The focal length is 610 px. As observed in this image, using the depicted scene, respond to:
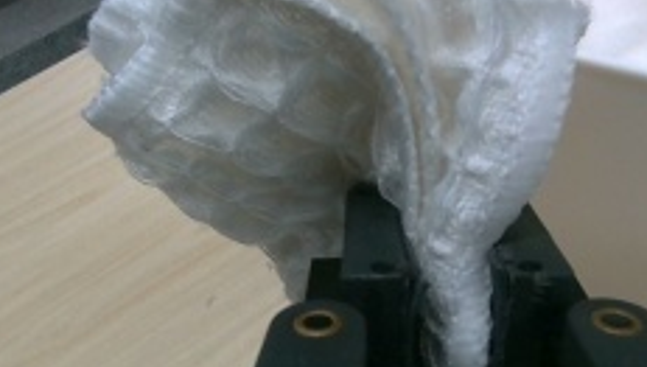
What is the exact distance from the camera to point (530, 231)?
8.6cm

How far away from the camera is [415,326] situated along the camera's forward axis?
0.279 feet

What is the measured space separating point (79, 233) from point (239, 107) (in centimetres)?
24.6

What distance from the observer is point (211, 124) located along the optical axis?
97 mm

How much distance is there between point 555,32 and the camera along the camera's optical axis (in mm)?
83

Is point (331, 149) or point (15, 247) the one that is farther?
point (15, 247)

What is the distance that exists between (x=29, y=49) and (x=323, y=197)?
1.624m

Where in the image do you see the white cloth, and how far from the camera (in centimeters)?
(334, 85), 9.2 centimeters

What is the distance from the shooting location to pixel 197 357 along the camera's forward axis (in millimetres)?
261

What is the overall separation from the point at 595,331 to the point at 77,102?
35.7cm

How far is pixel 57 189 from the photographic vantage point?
0.336 meters

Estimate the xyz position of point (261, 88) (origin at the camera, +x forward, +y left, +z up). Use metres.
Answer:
(0.094, 0.009, 0.014)

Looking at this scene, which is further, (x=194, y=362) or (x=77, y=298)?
(x=77, y=298)

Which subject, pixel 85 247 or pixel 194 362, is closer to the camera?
pixel 194 362

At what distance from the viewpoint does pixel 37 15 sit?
1.604m

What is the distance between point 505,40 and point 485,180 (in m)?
0.020

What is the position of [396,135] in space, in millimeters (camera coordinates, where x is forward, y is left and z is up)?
(90, -11, 7)

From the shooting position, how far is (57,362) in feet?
0.910
